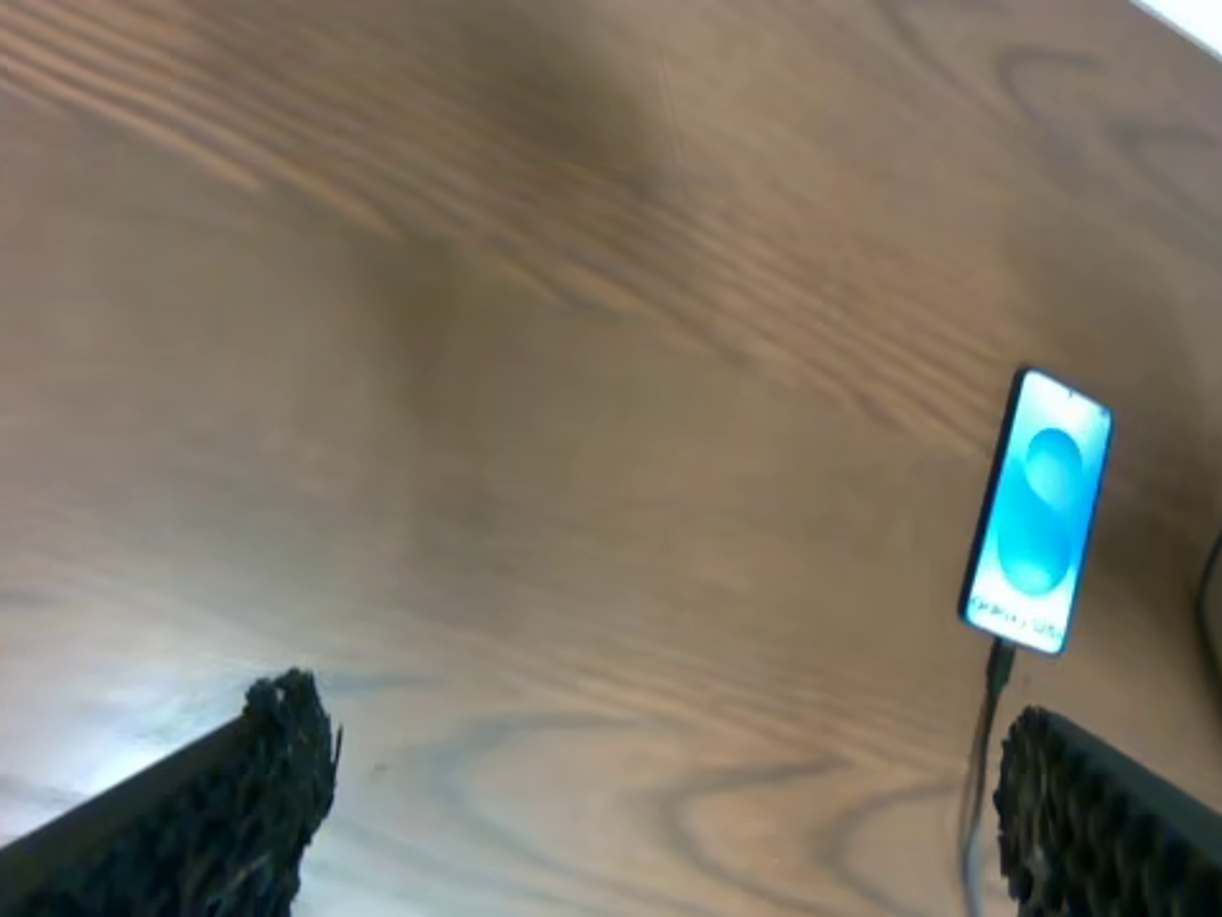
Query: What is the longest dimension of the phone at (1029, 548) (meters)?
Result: Probably 0.159 m.
